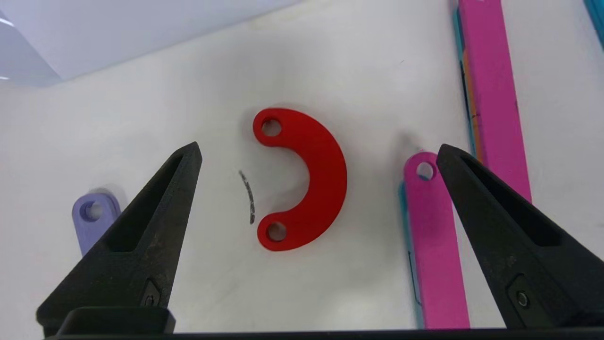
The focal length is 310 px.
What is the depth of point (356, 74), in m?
0.159
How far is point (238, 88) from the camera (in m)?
0.157
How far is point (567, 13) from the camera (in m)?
0.164
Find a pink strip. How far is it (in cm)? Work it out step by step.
Location: (428, 199)
Opposite edges: (413, 244), (456, 238)
Apparent size = √((456 − 413)² + (244 − 238)²) = 43 px
Actual size ≈ 2.1 cm
Distance = focal length × actual size / apparent size = 310 × 2.1 / 43 = 15.1 cm
